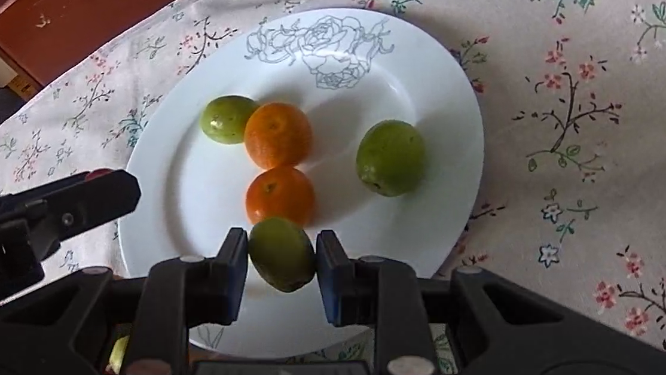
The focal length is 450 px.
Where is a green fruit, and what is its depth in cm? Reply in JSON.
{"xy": [390, 160], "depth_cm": 17.8}
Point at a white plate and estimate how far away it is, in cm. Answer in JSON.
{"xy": [353, 68], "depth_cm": 24.6}
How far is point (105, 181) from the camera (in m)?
0.149
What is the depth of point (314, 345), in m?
0.161
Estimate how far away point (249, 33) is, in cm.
28.8
